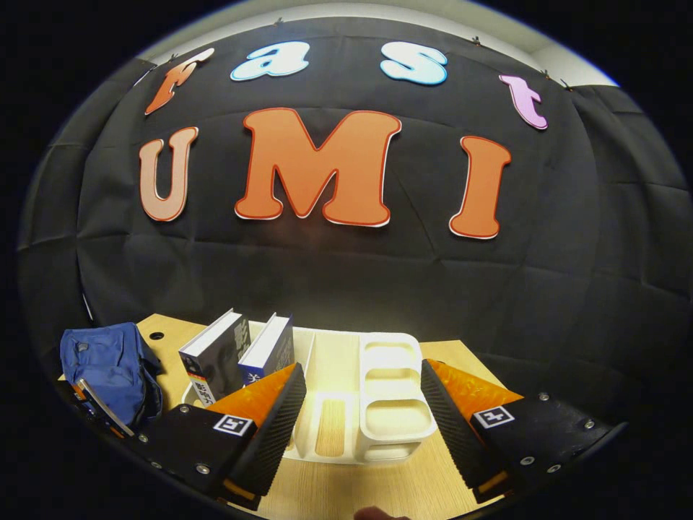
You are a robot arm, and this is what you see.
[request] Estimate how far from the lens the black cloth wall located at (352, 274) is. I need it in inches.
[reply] around 21.5 in
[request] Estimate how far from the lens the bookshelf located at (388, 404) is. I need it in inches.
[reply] around 9.1 in
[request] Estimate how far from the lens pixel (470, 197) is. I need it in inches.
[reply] around 18.7 in
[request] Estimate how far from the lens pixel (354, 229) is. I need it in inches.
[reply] around 19.8 in
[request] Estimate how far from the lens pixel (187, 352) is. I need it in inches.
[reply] around 7.8 in
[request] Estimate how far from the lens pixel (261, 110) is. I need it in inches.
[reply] around 16.1 in
